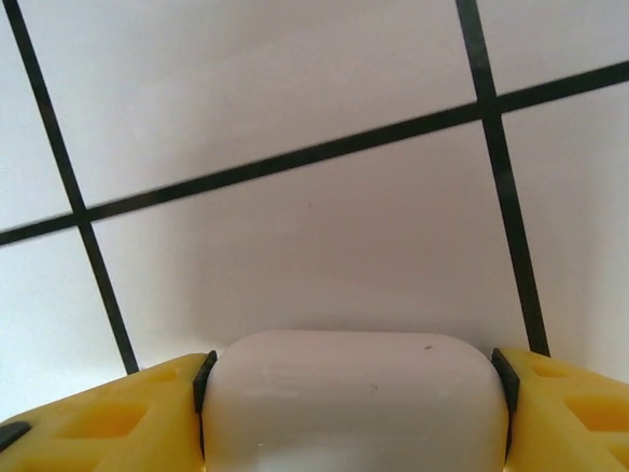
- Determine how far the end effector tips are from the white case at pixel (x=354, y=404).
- I estimate 2 centimeters.
